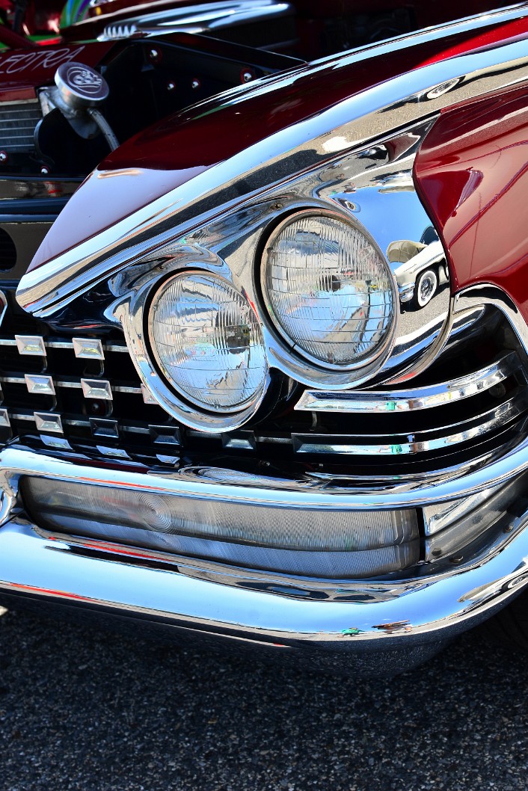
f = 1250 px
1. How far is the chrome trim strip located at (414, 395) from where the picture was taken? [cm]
Approx. 113.2 centimetres.
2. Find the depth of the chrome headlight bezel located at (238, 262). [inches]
Approx. 44.5 inches.
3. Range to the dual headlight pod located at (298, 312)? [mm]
Approx. 1123 millimetres.
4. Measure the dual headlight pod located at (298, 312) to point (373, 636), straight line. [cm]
Approx. 30.5 centimetres.
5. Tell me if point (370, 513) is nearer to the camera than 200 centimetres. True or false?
True.
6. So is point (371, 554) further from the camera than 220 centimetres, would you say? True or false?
False.
